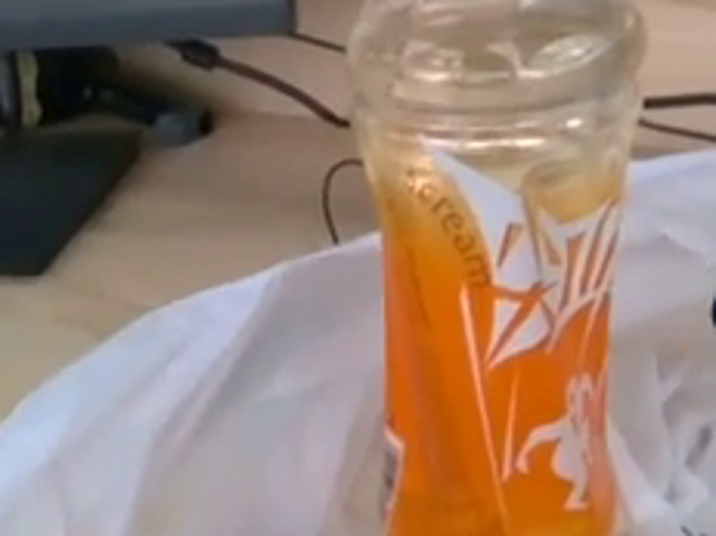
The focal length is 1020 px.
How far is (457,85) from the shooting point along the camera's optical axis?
8.79 inches

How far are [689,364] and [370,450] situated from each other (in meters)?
0.118

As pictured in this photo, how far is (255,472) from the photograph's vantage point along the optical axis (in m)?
0.316

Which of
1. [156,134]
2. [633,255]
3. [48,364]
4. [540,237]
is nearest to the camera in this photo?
[540,237]

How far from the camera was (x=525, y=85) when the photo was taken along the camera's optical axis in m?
0.222

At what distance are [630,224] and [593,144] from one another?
0.127m

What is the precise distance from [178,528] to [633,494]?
0.482 feet

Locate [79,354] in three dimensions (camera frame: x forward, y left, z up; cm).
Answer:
(45.8, 12.8, -4.0)

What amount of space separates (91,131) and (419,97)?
0.475 m

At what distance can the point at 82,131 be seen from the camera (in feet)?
2.174

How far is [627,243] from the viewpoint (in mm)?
357

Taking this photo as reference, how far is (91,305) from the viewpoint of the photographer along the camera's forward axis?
0.492 meters

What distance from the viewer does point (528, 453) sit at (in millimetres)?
269

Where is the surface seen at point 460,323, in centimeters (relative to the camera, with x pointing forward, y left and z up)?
(25.3, -2.5, -1.4)

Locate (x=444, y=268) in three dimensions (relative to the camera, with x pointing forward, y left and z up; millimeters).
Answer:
(246, -20, 0)

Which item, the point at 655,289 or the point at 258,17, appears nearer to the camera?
the point at 655,289

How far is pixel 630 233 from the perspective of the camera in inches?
14.00

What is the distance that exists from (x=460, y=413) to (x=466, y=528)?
0.036 metres

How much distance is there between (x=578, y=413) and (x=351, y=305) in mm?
89

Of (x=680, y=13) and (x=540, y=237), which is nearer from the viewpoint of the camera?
(x=540, y=237)

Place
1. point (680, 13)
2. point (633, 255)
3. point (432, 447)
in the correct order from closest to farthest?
point (432, 447), point (633, 255), point (680, 13)

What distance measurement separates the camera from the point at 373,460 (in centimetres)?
35.2

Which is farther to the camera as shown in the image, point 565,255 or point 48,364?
point 48,364
